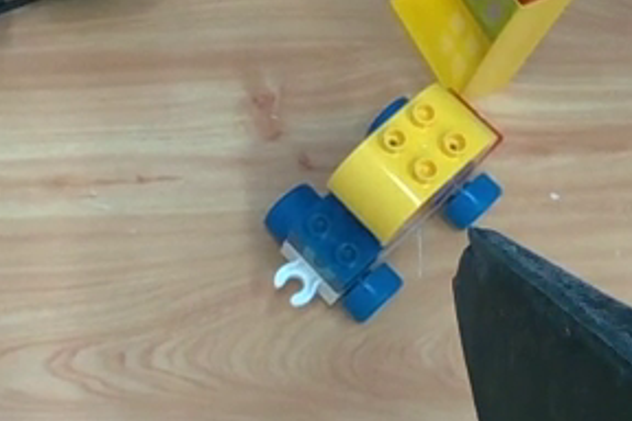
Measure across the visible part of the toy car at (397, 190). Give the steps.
Real size ≈ 10.3 cm
Opposite edges: (296, 283), (479, 116)
Size in pixels = √((479 - 296)² + (283 - 116)²) = 248 px
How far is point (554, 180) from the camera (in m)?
0.44
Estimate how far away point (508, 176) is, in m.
0.44
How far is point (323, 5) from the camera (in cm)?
47.7
